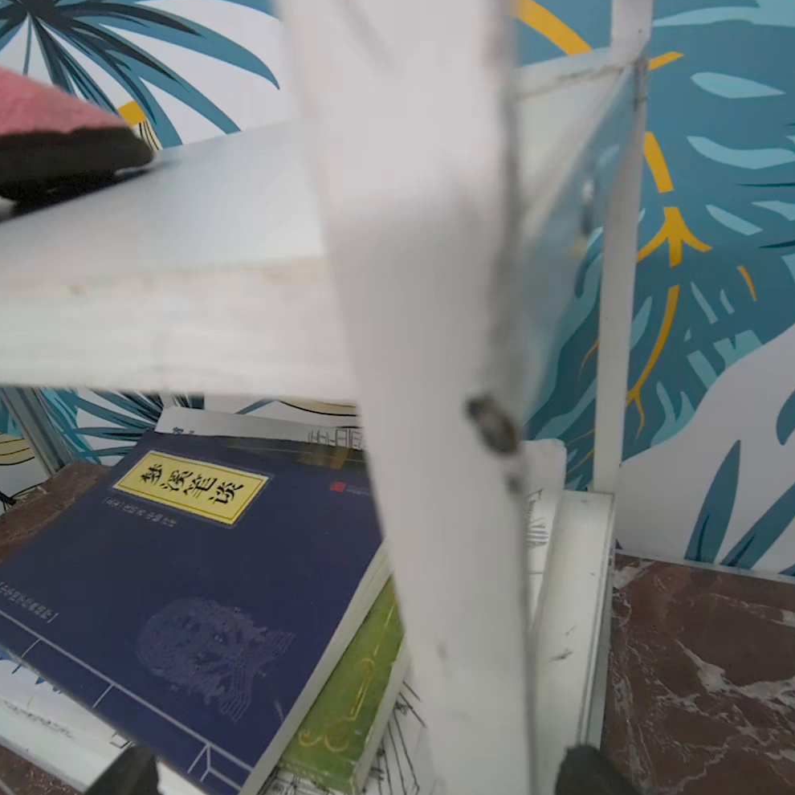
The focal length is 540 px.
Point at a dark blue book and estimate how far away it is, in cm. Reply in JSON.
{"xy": [182, 606], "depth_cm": 21.6}
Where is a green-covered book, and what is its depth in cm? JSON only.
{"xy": [361, 691], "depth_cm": 18.2}
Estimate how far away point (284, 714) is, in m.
0.170
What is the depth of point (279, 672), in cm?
18.2
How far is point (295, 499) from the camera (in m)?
0.248
